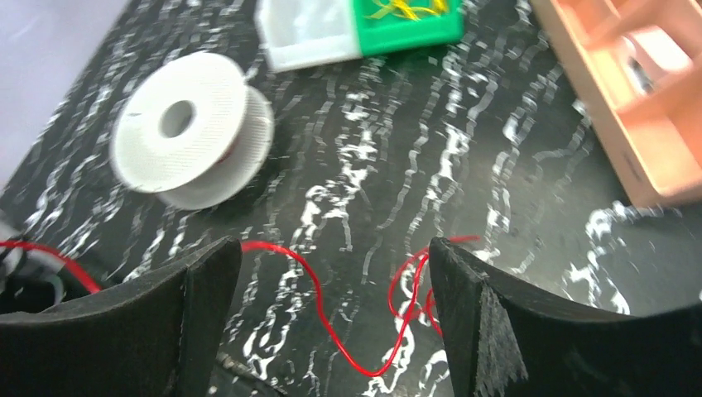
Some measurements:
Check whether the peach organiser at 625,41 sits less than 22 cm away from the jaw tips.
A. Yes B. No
B.
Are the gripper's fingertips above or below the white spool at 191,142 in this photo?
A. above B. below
B.
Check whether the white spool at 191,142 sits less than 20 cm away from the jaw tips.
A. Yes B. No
B.
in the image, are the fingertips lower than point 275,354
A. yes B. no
B.
